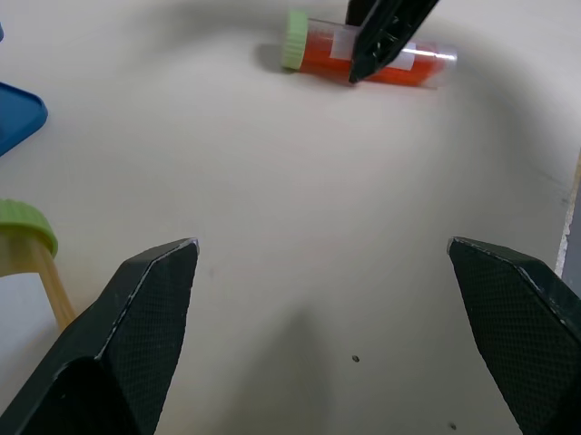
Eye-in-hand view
Please report how much more distance separates the camera from pixel (164, 51) than from pixel (457, 262). Measure in m.
Answer: 0.124
Compute the depth of pixel (340, 322) in camera coordinates. Measure in m.
Answer: 0.130
Could you estimate how much farther pixel (319, 26) is from the camera than pixel (320, 386)? Measure in m.
Answer: 0.103
Find the depth of pixel (14, 363). Measure in m.
Answer: 0.087
